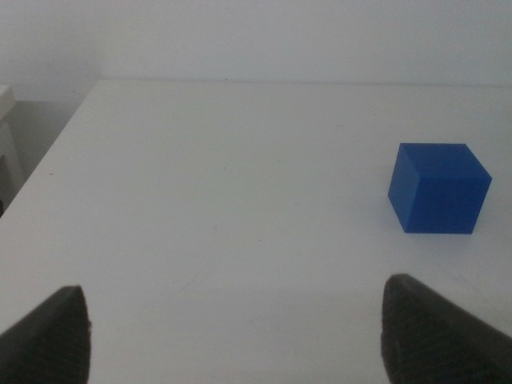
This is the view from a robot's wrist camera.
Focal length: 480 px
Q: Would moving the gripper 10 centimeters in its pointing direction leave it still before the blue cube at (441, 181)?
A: Yes.
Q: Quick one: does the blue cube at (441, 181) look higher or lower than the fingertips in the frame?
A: Higher.
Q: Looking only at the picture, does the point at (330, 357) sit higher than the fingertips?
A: No.
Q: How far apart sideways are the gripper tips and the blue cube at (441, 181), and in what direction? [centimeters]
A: 14.5 centimeters to the right.
